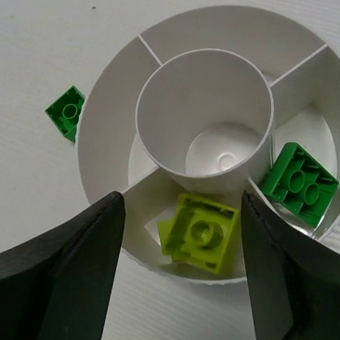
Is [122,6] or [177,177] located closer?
[177,177]

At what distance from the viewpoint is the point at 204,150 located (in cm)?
25.1

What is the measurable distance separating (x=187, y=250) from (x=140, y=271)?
10.5 centimetres

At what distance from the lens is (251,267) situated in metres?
0.123

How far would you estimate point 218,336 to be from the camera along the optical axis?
0.803ft

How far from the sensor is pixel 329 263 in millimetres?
77

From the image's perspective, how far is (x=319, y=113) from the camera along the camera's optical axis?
23.4cm

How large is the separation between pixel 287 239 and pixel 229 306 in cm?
17.1

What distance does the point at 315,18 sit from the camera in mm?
282

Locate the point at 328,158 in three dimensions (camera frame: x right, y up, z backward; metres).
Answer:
(0.105, 0.008, -0.234)

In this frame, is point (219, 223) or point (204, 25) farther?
point (204, 25)

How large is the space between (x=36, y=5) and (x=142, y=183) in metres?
0.273

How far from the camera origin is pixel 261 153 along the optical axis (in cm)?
15.5

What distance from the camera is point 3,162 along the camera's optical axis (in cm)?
32.8

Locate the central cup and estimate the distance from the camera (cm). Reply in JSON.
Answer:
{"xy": [206, 110], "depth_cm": 22.0}

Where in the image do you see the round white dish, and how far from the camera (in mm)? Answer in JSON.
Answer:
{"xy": [225, 15], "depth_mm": 202}

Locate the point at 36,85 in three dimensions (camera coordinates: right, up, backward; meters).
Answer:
(-0.121, 0.078, -0.339)

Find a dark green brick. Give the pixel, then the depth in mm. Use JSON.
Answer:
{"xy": [299, 182], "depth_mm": 196}

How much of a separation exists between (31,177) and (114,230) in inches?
8.01

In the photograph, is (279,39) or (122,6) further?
(122,6)
